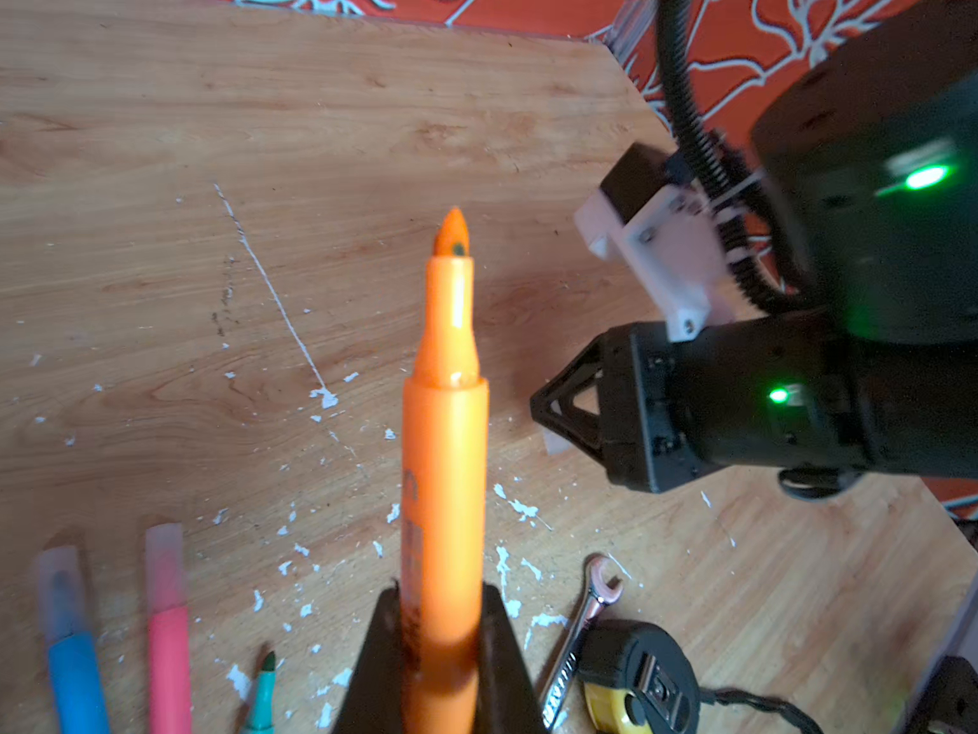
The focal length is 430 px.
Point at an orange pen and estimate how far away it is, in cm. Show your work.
Pixel: (443, 388)
Edges: (403, 484), (485, 487)
Apparent size = sqrt((485 - 403)**2 + (487 - 484)**2) = 82 px
Physical size ~ 1.4 cm
Depth = focal length * physical size / apparent size = 430 * 1.4 / 82 = 7.3 cm
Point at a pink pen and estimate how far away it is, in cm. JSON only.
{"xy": [163, 539], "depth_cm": 20.3}
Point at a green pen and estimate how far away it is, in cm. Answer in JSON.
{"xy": [257, 733], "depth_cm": 18.3}
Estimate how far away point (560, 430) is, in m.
0.256
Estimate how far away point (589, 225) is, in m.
0.224
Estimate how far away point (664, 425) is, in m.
0.177
